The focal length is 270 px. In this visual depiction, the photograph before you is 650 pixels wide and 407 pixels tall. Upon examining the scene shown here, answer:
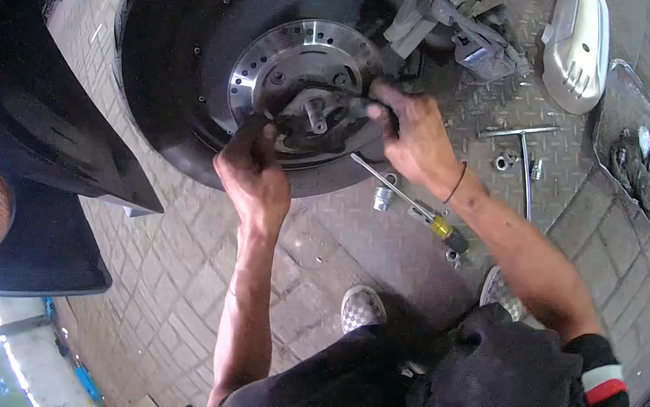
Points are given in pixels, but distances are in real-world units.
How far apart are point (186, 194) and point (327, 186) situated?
18.99 inches

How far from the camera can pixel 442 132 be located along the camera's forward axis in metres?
0.25

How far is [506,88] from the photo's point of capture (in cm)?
40.5

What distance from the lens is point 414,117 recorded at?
245 mm

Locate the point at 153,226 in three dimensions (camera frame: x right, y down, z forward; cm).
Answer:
(-59.3, 9.2, 79.1)

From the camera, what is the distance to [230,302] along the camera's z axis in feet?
0.96

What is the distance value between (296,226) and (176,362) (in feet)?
3.01

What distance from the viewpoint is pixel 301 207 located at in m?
0.58

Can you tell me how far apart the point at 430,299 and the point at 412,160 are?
1.217 ft

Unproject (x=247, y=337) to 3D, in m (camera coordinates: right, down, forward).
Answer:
(-0.091, 0.164, 0.286)

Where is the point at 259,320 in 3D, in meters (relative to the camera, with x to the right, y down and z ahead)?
(-0.077, 0.142, 0.295)

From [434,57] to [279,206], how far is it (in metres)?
0.28

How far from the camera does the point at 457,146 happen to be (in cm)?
45.9

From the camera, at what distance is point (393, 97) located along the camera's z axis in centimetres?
25.4

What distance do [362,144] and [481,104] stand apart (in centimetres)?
26.4

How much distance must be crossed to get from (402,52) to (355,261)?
42.5 centimetres

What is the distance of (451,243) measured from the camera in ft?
1.52

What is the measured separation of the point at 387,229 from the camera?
1.717 feet
